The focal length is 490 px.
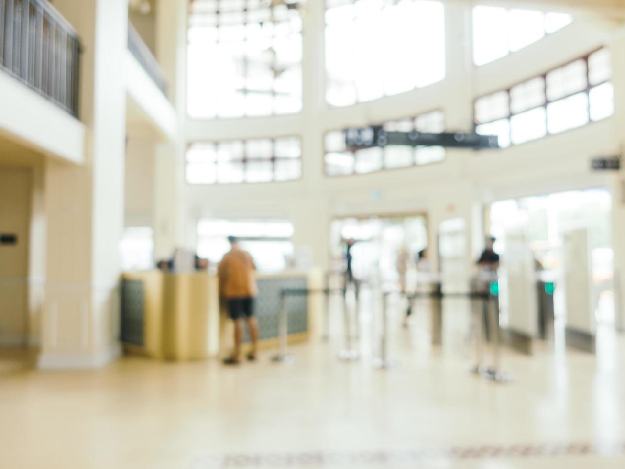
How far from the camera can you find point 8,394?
5035mm

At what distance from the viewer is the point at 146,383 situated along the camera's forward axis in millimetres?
5399

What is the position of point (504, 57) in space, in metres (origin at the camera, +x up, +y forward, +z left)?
(4.11, 11.49, -4.47)

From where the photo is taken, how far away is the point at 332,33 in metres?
15.5

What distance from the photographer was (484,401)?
454 cm

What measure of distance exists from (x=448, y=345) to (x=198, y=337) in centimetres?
379

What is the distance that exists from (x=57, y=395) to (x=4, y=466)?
1.93 m

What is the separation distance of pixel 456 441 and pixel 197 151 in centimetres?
1352

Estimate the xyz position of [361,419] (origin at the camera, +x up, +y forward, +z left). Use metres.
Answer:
(-1.51, 4.02, -0.40)

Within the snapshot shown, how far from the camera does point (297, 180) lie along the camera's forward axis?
15353 mm

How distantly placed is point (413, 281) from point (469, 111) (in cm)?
451

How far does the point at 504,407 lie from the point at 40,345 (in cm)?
713

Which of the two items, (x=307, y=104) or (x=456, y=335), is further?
(x=307, y=104)

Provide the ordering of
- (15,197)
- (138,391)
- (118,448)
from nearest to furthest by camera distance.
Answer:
(118,448)
(138,391)
(15,197)

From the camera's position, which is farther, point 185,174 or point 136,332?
point 185,174

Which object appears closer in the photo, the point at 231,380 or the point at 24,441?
the point at 24,441

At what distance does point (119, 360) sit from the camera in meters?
6.80

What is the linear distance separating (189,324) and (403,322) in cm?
480

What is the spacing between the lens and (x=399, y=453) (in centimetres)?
328

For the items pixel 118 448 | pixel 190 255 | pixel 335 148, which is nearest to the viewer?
pixel 118 448

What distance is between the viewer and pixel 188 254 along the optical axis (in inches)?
266

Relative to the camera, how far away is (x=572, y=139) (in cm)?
978

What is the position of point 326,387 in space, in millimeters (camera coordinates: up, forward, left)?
(-1587, 5140, -149)
